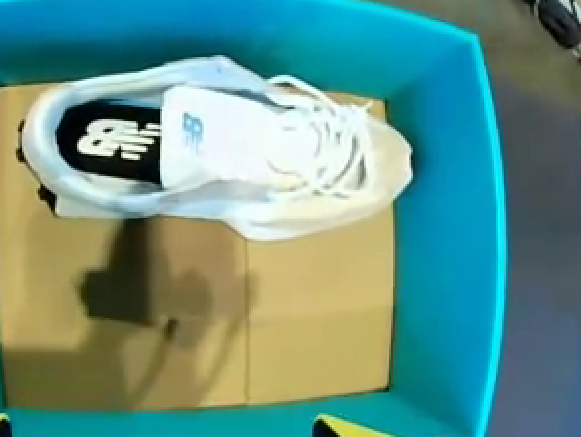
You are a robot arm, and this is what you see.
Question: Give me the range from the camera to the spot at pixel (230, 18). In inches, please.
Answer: 9.4

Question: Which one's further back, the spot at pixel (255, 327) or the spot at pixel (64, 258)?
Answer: spot at pixel (255, 327)

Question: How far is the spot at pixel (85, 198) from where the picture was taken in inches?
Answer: 8.9

